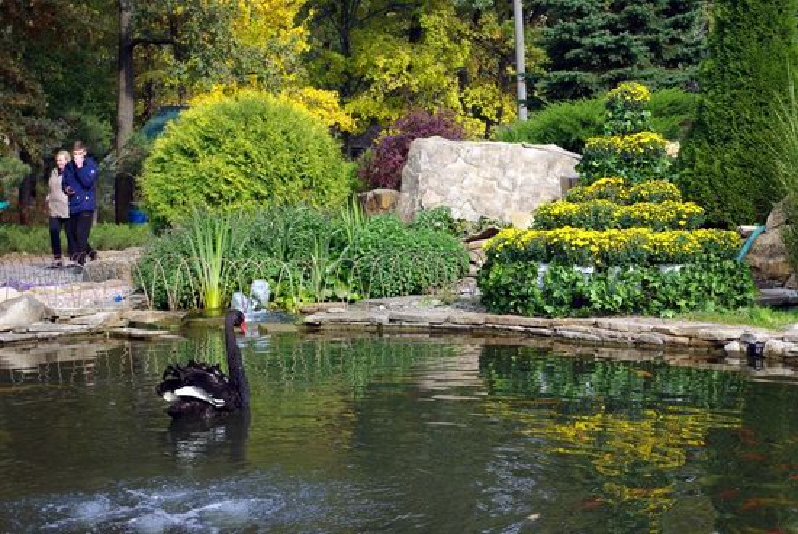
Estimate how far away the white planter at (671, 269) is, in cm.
1329.7
